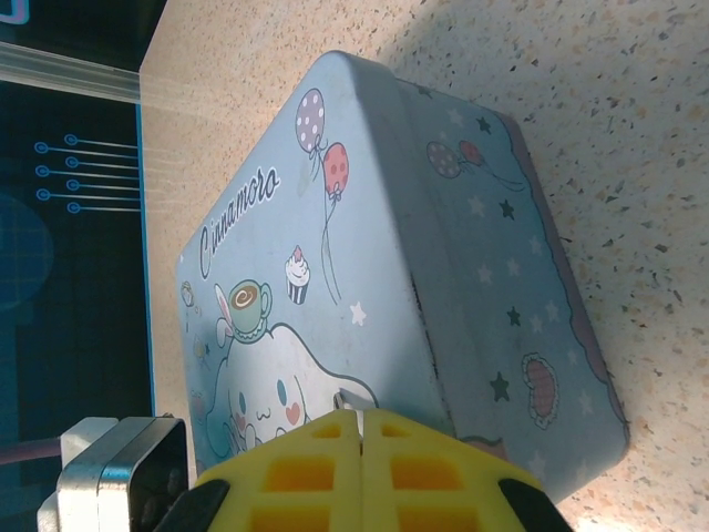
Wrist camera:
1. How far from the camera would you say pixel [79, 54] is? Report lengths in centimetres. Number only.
66.7
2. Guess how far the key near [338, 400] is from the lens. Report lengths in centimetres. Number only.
11.0
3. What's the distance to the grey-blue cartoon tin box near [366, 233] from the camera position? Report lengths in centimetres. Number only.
9.9
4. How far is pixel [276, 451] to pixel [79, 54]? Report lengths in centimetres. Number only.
81.4
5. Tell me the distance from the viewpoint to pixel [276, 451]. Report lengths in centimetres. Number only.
7.2
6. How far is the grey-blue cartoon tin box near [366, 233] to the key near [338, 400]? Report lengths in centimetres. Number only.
4.3
